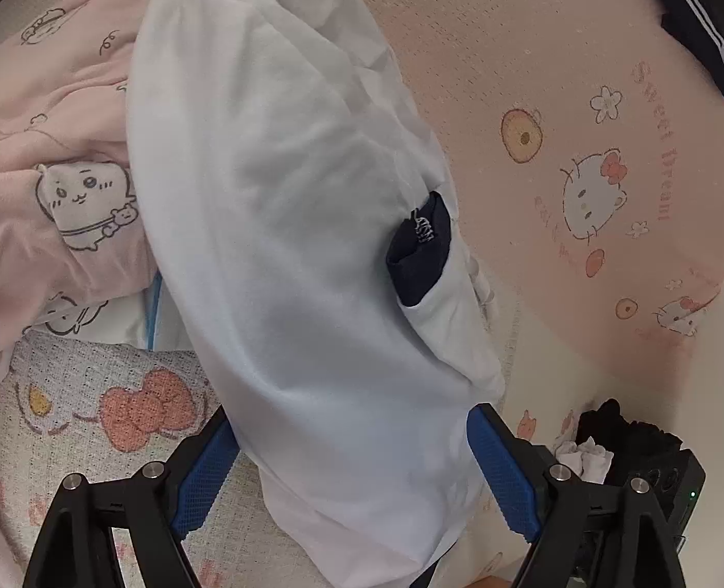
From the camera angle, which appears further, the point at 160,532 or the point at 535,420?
the point at 535,420

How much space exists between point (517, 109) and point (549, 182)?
10.9cm

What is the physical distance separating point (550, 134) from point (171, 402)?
0.435 m

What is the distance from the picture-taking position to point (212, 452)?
0.078 m

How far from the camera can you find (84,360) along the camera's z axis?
4.12 inches

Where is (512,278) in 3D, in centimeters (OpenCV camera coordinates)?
(15.8, -1.8, 30.7)

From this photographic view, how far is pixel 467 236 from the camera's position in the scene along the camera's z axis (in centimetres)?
26.1

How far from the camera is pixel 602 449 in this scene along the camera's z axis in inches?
13.79

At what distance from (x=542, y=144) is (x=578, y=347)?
341 mm

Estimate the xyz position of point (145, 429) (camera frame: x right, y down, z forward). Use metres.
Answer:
(-0.107, 0.065, 0.119)

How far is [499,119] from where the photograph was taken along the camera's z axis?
278 mm

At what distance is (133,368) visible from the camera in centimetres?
12.0

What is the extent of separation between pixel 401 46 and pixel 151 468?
0.340m

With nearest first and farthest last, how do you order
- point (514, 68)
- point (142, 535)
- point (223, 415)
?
1. point (142, 535)
2. point (223, 415)
3. point (514, 68)

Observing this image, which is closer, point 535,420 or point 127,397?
point 127,397

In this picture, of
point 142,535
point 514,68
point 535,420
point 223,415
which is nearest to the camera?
point 142,535

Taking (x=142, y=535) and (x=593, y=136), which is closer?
(x=142, y=535)

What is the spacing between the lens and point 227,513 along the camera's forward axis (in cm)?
13.3

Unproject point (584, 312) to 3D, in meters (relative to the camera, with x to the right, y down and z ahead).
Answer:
(0.406, 0.027, 0.475)

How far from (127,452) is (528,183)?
0.433 metres

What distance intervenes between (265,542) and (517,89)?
1.484 ft

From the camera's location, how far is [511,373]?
298mm

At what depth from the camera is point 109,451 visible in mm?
105
